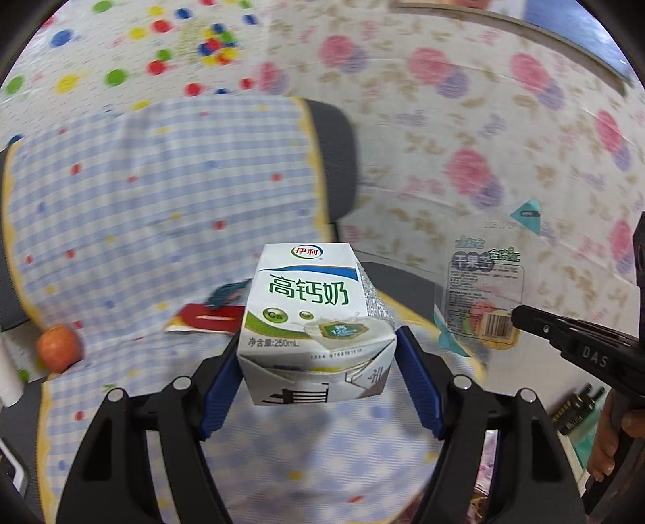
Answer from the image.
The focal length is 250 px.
Less than 10 in from the camera: is that where the point at x=375, y=443 is? Answer: yes
Please determine how far apart the point at x=181, y=304 and the point at x=212, y=403 are. (in inches) Just the number. Answer: 13.7
In this picture, how far from the camera is the point at x=398, y=112, in inches? Just the number. Answer: 19.1
Estimate depth: the point at x=346, y=117. (in inches) Just the number. Answer: 18.7
Relative to the camera, is the point at x=199, y=127 farther off than the point at x=135, y=364? Answer: yes
Say whether the point at x=212, y=403 is located less than 5 in from the camera that shot this. Answer: yes
